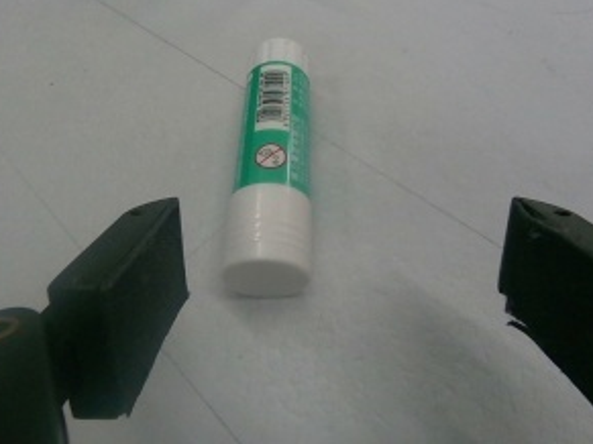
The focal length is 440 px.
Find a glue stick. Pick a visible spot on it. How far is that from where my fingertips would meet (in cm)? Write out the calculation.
Where the fingertips would meet: at (338, 225), depth ≈ 11.2 cm
Glue stick: at (270, 249), depth ≈ 12.0 cm
Ahead = object depth - fingertip depth = 12.0 - 11.2 = 0.8 cm
Right of the fingertips ≈ -1.8 cm
Down from the fingertips ≈ 0.7 cm
Total distance = √(ahead² + right² + down²) = √(0.8² + (-1.8)² + 0.7²) = 2.1 cm
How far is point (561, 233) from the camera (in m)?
0.08
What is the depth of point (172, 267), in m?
0.09
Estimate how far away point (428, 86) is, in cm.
18.1
